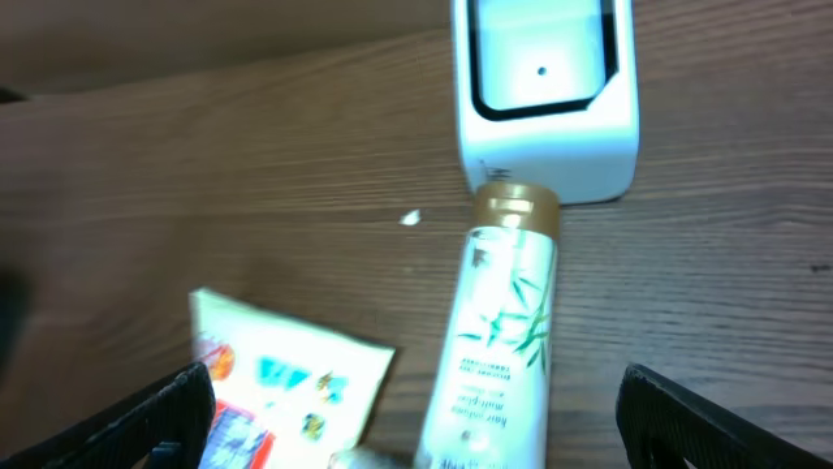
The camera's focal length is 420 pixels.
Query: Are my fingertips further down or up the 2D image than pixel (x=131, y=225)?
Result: In the 2D image, the fingertips appear further down.
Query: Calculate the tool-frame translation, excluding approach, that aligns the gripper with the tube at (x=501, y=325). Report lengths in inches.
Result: The gripper should go 1.7 in right and 2.3 in down.
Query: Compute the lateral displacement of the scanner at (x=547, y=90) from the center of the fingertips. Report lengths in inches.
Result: Looks like 2.7 in right.
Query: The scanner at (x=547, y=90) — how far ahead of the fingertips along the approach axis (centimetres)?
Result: Roughly 15.5 cm.
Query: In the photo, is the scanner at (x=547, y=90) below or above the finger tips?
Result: In the photo, the scanner at (x=547, y=90) is above the finger tips.
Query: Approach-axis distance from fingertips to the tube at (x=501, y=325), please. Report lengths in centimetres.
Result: 10.0 cm or so.
